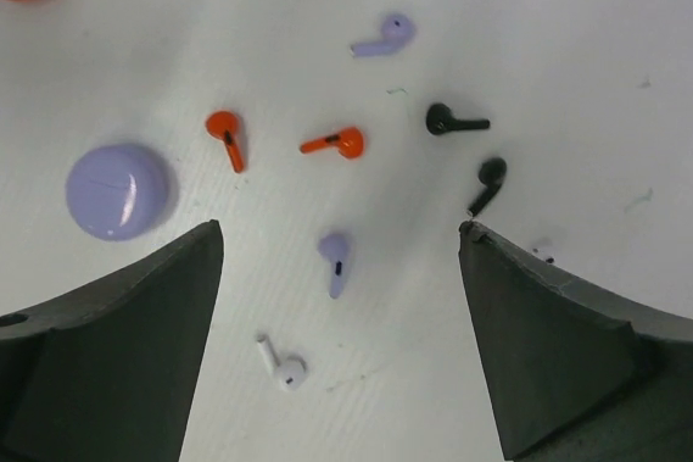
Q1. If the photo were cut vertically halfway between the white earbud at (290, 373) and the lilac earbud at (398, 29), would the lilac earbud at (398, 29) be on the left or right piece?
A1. right

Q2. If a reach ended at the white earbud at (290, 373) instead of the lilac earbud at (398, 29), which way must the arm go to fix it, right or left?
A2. right

